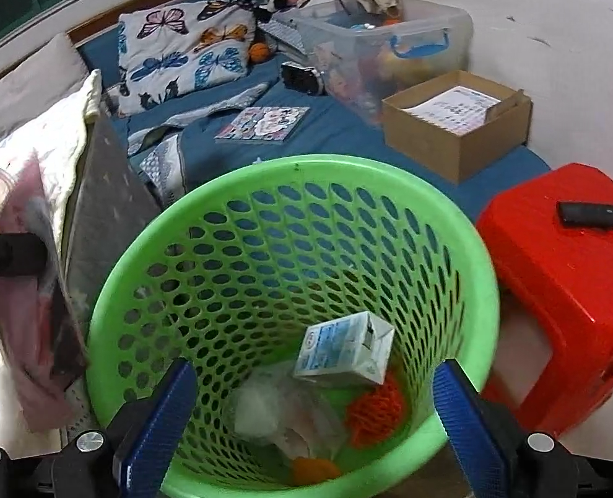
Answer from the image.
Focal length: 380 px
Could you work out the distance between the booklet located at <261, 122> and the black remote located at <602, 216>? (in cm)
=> approx. 81.6 cm
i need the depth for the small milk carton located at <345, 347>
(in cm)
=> approx. 36.1 cm
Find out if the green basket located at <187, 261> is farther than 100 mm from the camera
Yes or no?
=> yes
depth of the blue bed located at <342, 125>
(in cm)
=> approx. 88.0 cm
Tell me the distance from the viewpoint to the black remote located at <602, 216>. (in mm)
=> approx. 412 mm
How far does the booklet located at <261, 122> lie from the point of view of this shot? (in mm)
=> approx. 965 mm
